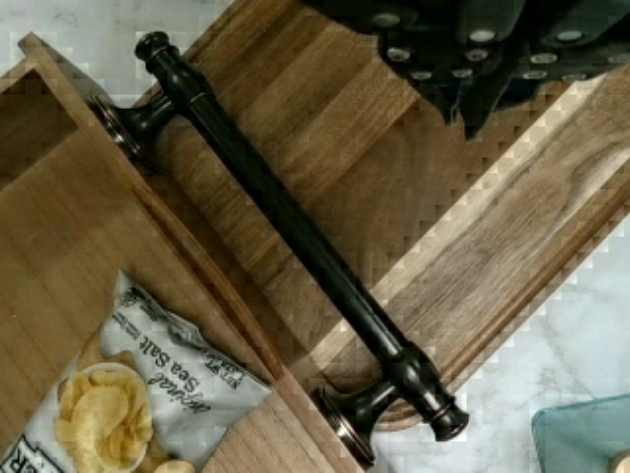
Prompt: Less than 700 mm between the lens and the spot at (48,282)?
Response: yep

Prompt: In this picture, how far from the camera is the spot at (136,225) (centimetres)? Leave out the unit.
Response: 43.6

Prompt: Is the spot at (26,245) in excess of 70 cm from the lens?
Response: nope

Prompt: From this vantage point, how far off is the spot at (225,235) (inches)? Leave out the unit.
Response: 17.5

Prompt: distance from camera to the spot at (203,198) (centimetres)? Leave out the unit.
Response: 45.0

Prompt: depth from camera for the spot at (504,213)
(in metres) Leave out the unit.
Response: 0.427

